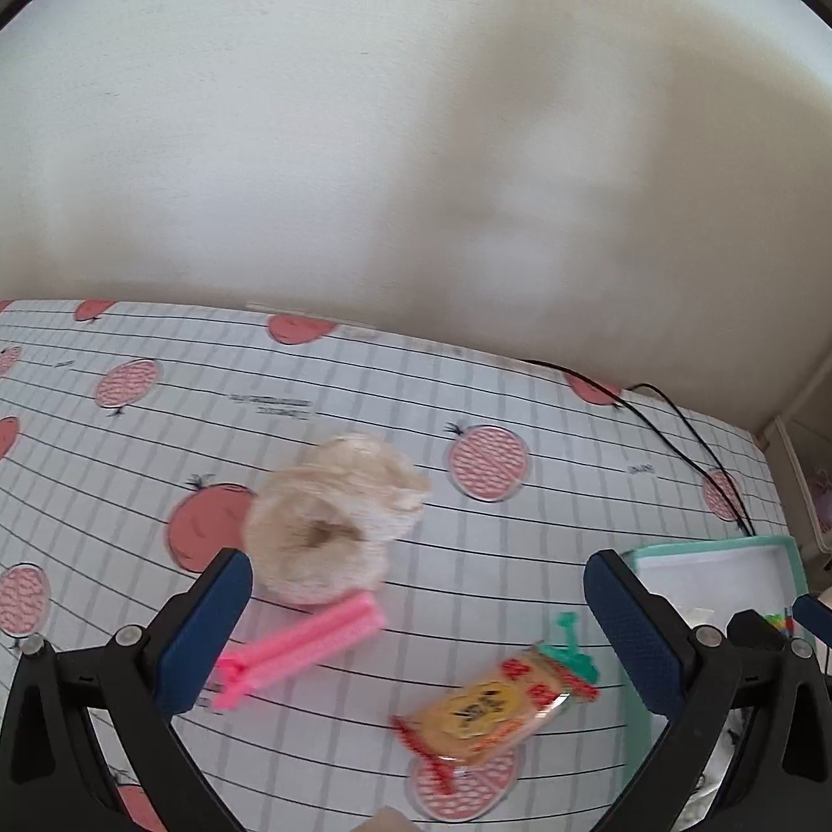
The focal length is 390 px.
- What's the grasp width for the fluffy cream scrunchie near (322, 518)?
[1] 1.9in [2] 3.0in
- [2]
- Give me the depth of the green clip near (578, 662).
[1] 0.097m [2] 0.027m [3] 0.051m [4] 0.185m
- [4]
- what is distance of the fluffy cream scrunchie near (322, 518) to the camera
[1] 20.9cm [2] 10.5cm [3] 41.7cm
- [1]
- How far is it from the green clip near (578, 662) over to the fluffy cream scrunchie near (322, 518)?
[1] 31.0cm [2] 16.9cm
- [2]
